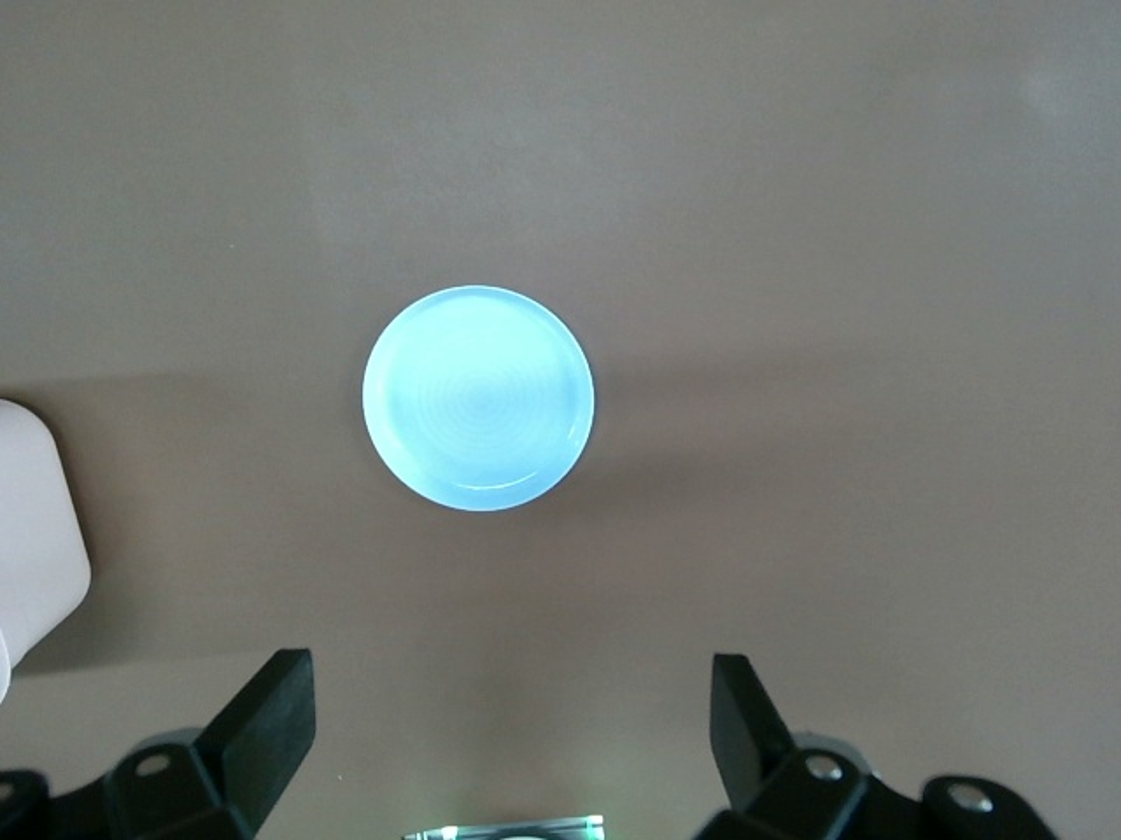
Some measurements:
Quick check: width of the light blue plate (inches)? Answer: 7.3
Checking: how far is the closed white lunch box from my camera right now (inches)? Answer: 19.8
